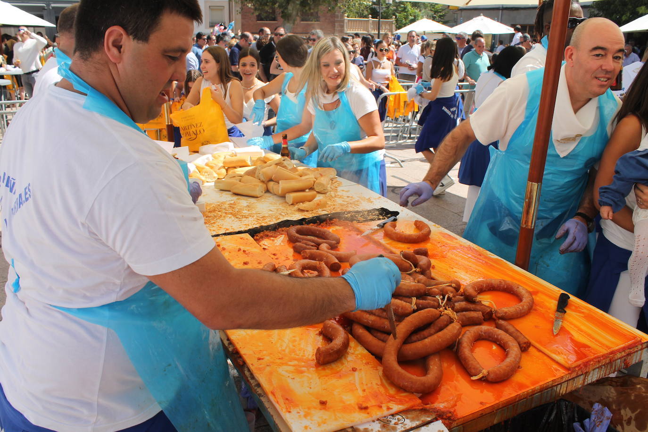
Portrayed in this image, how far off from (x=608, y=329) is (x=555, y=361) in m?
0.38

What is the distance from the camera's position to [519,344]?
1.88m

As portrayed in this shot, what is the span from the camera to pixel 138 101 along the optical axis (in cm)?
136

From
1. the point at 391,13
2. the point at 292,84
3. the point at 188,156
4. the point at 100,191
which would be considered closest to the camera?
the point at 100,191

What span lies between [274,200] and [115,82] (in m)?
2.45

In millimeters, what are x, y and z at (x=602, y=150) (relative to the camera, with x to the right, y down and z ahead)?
(1693, -399, 2838)

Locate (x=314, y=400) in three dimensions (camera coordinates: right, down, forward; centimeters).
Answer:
(-3, 64, 162)

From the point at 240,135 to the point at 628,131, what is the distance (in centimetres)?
451

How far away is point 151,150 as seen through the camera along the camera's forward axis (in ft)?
4.05

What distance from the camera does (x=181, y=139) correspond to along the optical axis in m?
6.39

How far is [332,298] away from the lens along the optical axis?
5.00ft

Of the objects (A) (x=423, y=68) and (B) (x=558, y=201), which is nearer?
(B) (x=558, y=201)

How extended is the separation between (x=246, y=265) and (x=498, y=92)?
6.32 feet

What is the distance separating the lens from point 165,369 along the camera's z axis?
1.56 meters

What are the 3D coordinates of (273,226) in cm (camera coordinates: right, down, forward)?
(-34, 7, 313)

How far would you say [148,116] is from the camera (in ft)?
4.76

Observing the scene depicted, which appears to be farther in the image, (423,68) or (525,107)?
(423,68)

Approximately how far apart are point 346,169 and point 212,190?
1360 millimetres

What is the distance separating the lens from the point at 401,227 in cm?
309

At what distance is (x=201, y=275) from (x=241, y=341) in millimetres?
829

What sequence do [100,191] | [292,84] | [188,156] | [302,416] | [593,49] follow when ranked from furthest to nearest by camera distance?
[292,84] > [188,156] > [593,49] > [302,416] > [100,191]

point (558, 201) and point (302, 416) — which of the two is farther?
point (558, 201)

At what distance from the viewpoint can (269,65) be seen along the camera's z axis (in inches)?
445
